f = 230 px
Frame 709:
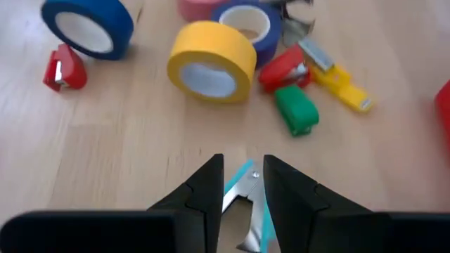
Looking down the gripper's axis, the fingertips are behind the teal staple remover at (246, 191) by 4 cm.
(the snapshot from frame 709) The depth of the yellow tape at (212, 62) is 14 cm.
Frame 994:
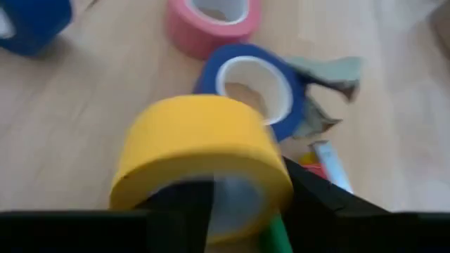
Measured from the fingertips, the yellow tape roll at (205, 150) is 5 cm away.
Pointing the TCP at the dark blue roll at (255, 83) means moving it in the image up.
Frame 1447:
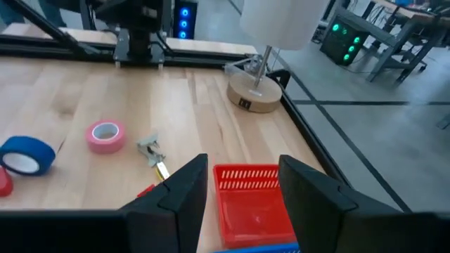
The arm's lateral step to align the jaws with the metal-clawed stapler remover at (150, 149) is 14 cm to the left.
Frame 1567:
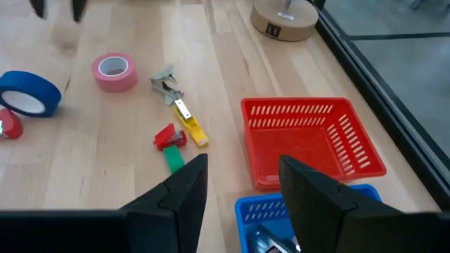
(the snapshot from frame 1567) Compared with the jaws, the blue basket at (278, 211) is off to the right.
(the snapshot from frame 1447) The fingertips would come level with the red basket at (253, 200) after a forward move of 21 cm.
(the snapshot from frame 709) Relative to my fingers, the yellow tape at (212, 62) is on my left.
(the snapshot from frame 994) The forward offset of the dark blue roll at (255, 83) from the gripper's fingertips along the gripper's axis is 5 cm.
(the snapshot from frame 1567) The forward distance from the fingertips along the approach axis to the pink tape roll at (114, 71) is 27 cm.
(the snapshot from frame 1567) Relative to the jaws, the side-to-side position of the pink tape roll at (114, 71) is 18 cm to the left.
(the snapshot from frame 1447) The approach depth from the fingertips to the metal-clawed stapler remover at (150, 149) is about 26 cm.
